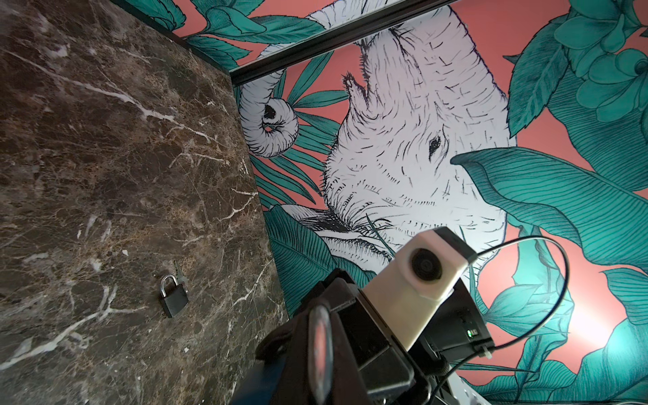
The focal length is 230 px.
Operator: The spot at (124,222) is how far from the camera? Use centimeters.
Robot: 28.2 centimeters.
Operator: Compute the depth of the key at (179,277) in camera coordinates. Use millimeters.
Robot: 337 millimeters.
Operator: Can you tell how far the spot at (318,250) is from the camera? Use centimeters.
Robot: 68.4 centimeters.
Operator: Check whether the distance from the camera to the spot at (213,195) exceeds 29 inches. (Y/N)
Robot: N.
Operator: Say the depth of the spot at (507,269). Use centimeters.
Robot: 57.4 centimeters.
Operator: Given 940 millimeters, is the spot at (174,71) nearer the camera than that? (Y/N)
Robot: Y.
